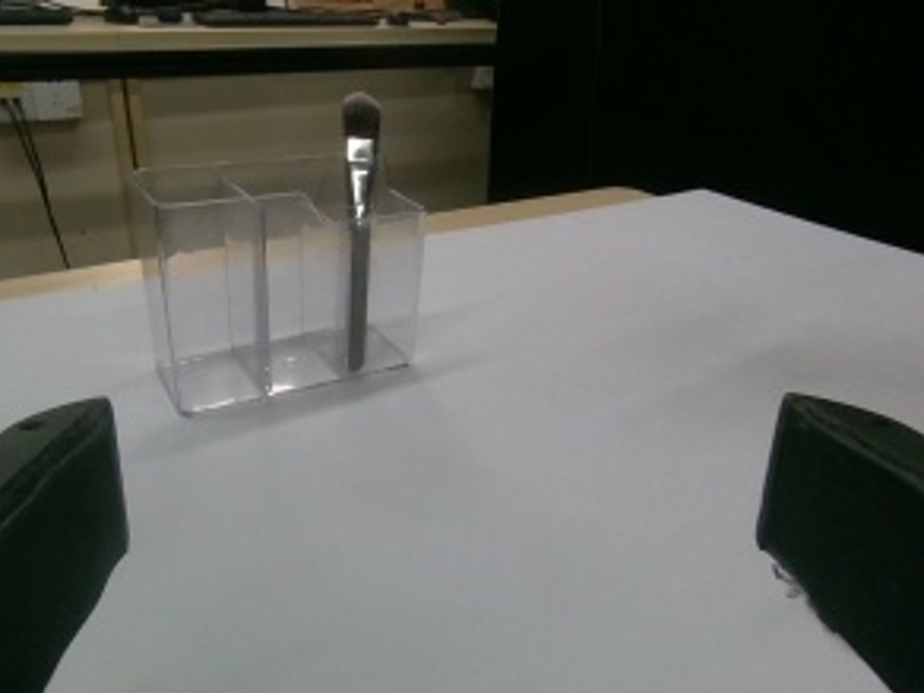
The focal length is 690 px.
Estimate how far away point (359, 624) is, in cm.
22.2
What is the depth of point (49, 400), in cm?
32.9
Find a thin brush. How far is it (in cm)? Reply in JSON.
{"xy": [362, 112], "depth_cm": 34.8}
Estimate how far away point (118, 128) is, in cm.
140.6
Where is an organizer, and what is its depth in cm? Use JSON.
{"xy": [245, 235], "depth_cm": 28.8}
